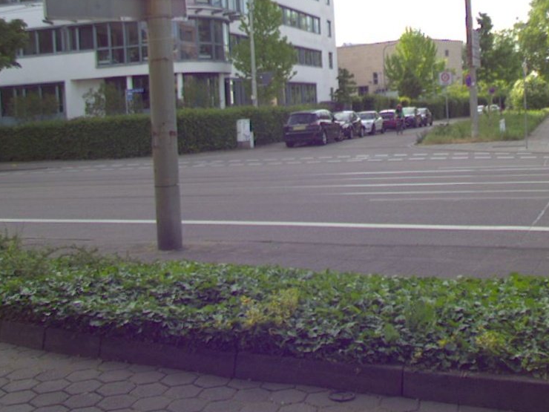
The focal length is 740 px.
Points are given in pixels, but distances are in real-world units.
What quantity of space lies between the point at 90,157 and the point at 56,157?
178 centimetres

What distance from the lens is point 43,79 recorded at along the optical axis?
143 ft

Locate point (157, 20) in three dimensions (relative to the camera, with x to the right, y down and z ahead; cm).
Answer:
(-146, -225, 913)

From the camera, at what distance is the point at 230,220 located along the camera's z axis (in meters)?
12.7

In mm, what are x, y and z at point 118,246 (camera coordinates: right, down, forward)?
(-2129, 512, 10421)

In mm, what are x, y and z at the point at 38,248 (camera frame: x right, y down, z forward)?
(-3270, 548, 10649)

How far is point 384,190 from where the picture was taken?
15.5 metres

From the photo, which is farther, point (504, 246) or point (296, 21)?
point (296, 21)

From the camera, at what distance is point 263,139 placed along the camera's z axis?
36207mm

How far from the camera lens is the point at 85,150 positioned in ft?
109

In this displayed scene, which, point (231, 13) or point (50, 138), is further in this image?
point (231, 13)

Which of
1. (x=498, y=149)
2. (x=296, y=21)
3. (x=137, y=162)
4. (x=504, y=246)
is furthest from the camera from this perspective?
(x=296, y=21)

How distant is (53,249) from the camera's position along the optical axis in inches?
416

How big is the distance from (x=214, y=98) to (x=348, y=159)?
13708 mm

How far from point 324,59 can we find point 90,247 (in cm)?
6177

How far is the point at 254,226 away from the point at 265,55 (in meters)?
30.3

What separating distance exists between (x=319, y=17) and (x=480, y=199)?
5834 centimetres

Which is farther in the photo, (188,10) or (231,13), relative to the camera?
(231,13)

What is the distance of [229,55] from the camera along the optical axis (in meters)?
44.8

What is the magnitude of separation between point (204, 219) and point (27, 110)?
3057 cm

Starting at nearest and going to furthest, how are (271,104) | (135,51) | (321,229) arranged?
(321,229)
(135,51)
(271,104)

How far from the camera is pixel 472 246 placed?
938 cm

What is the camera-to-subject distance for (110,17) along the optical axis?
29.7 ft
